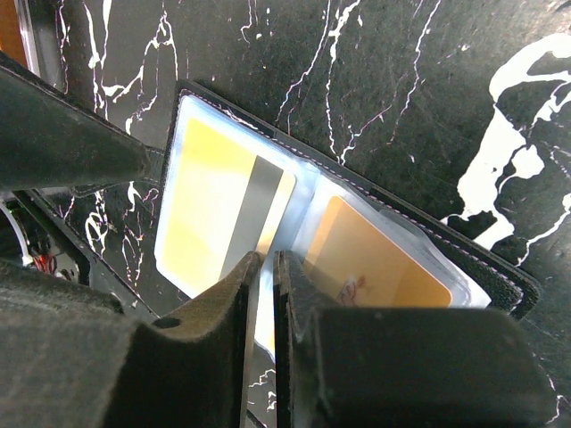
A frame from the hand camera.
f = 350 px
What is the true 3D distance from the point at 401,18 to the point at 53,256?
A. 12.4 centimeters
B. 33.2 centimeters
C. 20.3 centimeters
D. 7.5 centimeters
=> B.
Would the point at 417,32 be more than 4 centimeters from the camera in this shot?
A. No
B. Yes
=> B.
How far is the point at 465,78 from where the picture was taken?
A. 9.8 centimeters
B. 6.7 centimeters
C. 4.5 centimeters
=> A.
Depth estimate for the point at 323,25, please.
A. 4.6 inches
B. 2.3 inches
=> A.
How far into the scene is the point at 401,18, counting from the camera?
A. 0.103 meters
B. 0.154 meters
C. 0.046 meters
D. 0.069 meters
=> A.
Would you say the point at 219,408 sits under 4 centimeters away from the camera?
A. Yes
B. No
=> B.
